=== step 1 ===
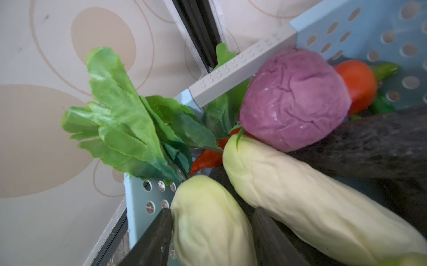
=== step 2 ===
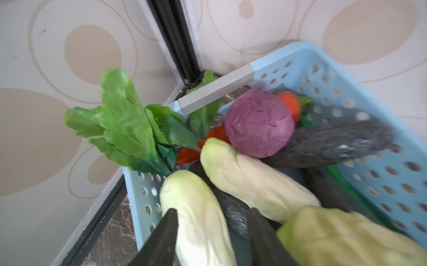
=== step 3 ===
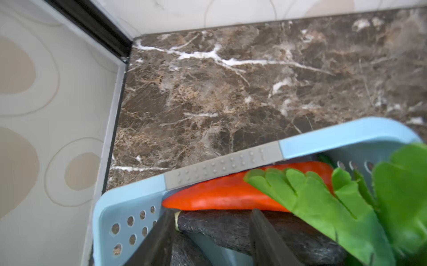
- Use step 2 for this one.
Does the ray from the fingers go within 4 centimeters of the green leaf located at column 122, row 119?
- nope
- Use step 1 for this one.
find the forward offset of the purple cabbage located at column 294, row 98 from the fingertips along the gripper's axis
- 1.4 centimeters
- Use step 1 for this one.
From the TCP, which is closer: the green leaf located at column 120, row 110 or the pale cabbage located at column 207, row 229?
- the pale cabbage
